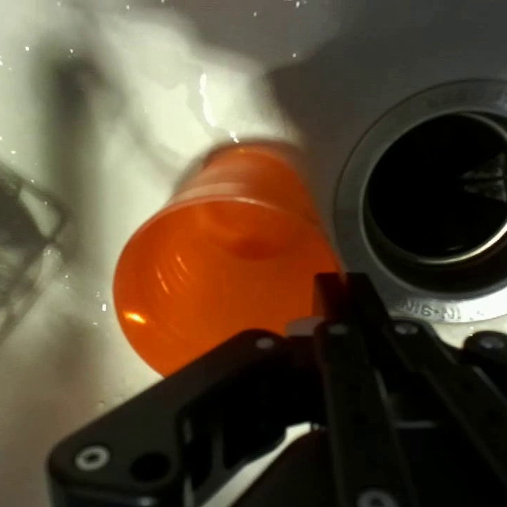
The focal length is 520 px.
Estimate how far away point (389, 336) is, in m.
0.126
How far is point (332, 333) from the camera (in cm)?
12.5
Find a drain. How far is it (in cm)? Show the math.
Location: (468, 189)
Edge pixels: (466, 82), (466, 321)
Size in pixels = 321 - 82 = 239 px
Real size ≈ 11.2 cm
Depth = focal length * real size / size in pixels = 520 * 11.2 / 239 = 24.4 cm
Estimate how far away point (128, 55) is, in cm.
22.4
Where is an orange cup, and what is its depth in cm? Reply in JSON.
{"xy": [224, 258], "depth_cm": 23.5}
